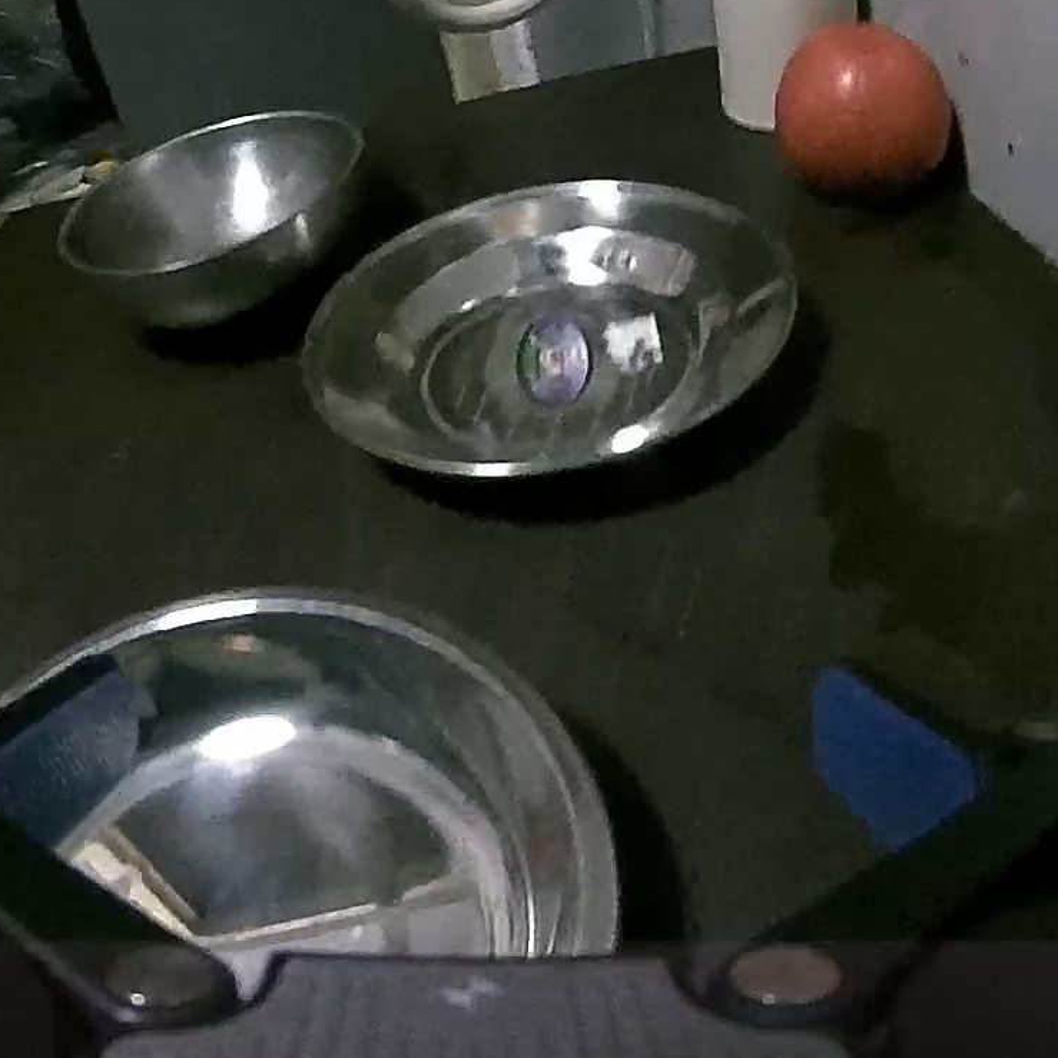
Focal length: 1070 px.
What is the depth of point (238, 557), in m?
0.309
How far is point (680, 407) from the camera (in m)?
0.300
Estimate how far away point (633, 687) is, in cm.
24.5
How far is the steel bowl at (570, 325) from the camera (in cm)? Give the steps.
Physical size: about 15.5 cm
Edges: (304, 378), (793, 280)
Size in the image = sqrt((793 - 304)^2 + (378 - 280)^2) = 499 px
Distance from the camera = focal length * physical size / size in the image = 1070 * 15.5 / 499 = 33.2 cm
